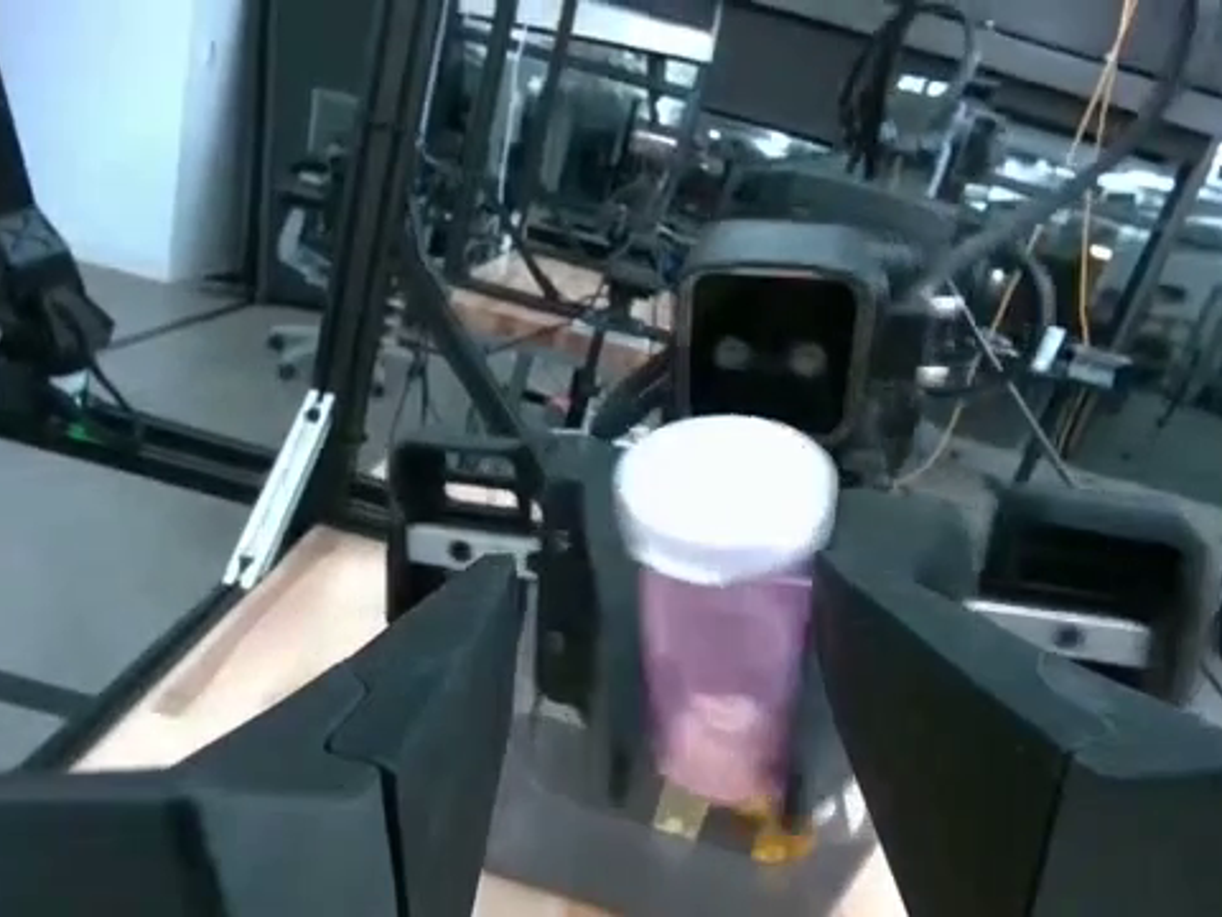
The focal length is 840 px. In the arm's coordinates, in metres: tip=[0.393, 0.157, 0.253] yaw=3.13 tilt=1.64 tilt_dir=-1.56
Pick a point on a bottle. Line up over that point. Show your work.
Bottle: at (724, 625)
Going straight down, the gripper lands at: (684, 595)
Error right in the picture ≈ 0.007 m
Error up in the picture ≈ 0.005 m (as if seen from straight overhead; perspective puts the point's pixel below the landing spot)
Picture right, in the arm's axes = (cos(yaw), sin(yaw)) = (cos(3.13), sin(3.13)) = (-1.000, 0.012)
Picture up, in the arm's axes = (-sin(yaw), cos(yaw)) = (-0.012, -1.000)
Move = error right × picture right + error up × picture up = 0.007 × (-1.000, 0.012) + 0.005 × (-0.012, -1.000) = (-0.007, -0.005) m
New position = tip + move = (0.393, 0.157) + (-0.007, -0.005) = (0.386, 0.152) m
Distance to move = √((-0.007)² + (-0.005)²) = 0.009 m
Lined up before moving (within 0.02 m)? 0.009 < 0.02, so yes
